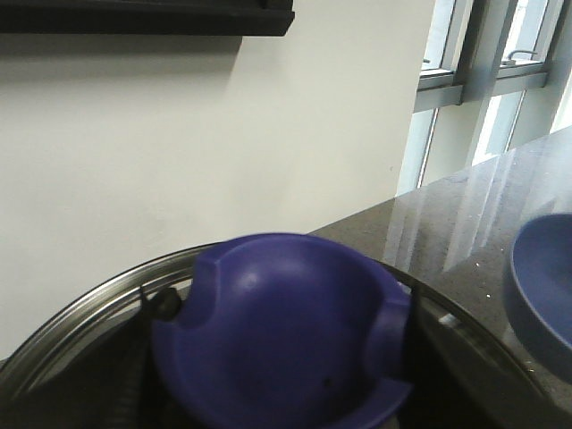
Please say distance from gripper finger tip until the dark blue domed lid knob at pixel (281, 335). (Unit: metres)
0.011 metres

